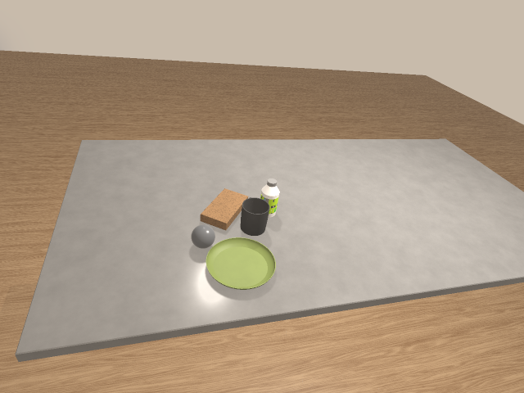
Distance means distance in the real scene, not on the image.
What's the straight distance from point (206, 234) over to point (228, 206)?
0.18 m.
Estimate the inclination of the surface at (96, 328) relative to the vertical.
90 degrees.
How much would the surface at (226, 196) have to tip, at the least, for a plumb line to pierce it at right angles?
0 degrees.
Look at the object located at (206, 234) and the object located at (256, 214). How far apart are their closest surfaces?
0.10 m.
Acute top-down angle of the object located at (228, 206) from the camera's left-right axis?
68 degrees.
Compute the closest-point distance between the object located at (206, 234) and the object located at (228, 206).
0.06 m.
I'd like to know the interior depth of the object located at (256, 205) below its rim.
0.08 m.
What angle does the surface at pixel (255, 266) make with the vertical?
90 degrees.
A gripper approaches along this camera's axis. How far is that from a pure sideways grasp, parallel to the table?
35 degrees.
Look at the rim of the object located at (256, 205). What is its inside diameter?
0.08 m.
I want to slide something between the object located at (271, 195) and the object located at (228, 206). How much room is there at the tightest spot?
0.05 m.
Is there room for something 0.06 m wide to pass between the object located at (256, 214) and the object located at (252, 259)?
No.
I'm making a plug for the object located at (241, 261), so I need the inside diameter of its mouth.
0.18 m.
